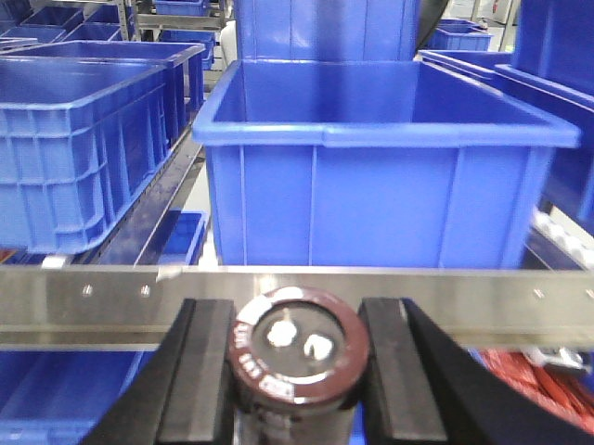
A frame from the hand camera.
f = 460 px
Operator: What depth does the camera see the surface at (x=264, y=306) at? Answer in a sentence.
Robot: The distance from the camera to the surface at (x=264, y=306) is 10.0 centimetres.
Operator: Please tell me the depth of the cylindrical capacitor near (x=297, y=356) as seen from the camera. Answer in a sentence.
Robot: Seen from the camera, the cylindrical capacitor near (x=297, y=356) lies at a depth of 9.0 centimetres.
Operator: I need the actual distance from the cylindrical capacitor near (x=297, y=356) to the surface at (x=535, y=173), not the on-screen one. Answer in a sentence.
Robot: The surface at (x=535, y=173) lies at a distance from the cylindrical capacitor near (x=297, y=356) of about 41.6 centimetres.
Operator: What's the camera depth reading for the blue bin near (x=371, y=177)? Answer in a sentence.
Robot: From the viewpoint of this photo, the blue bin near (x=371, y=177) is 43.5 centimetres away.
